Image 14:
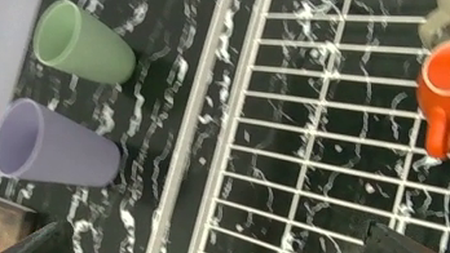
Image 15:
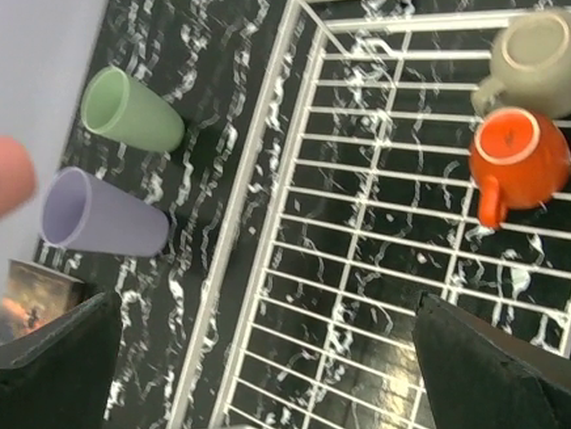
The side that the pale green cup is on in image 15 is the left.
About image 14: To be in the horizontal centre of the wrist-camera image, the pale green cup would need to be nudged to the right.
